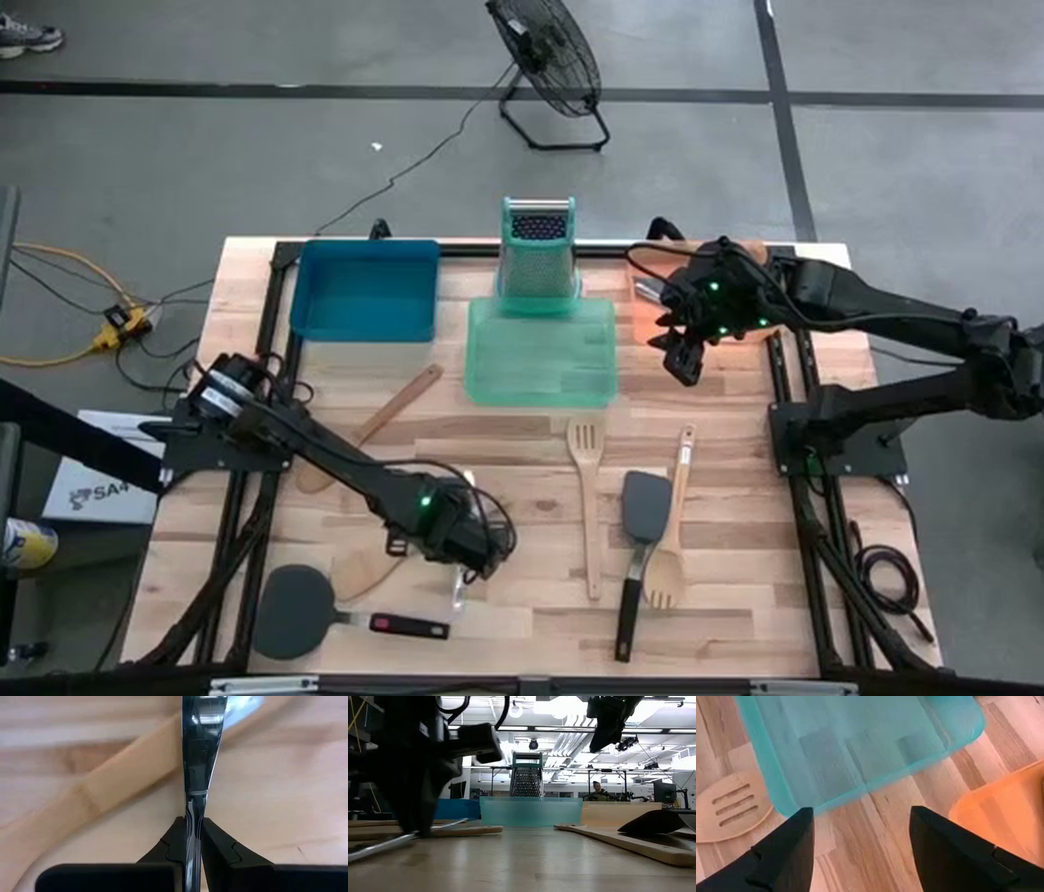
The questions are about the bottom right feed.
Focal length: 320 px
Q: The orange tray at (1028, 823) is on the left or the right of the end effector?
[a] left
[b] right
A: b
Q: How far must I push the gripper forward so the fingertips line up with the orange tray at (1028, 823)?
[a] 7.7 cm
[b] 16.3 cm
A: b
